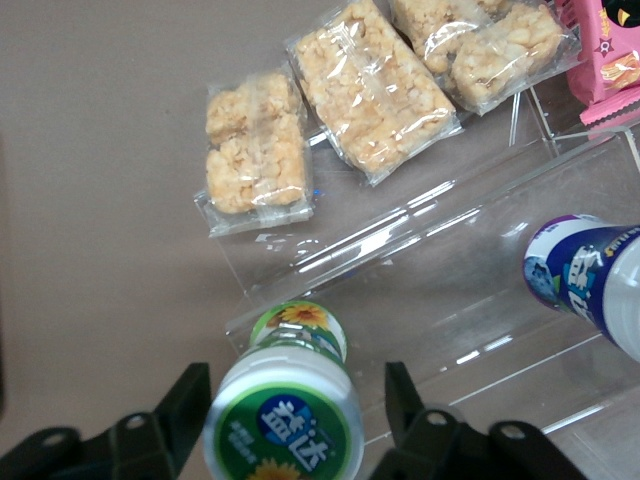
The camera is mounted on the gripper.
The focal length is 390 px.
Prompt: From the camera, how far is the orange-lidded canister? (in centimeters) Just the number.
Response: can't see any orange-lidded canister

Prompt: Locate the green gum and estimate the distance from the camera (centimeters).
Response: (288, 401), 12.4 centimetres

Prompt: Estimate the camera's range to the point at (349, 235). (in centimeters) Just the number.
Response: 29.0

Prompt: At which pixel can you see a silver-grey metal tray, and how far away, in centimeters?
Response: silver-grey metal tray not visible

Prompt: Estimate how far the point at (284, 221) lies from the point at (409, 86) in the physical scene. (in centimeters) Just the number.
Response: 11.1

